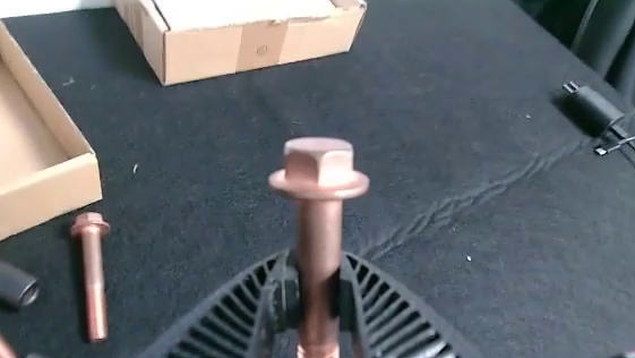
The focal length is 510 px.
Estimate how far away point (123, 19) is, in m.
0.389
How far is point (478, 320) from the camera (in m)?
0.334
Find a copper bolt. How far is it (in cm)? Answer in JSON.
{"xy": [317, 246], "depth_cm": 11.8}
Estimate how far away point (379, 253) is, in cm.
34.0
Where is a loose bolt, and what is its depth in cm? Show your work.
Pixel: (91, 273)
Endpoints: (89, 212), (89, 340)
Size in the image = 340 - 212 = 128 px
Real size: about 6.7 cm
Depth = focal length * real size / size in the image = 510 * 6.7 / 128 = 26.7 cm
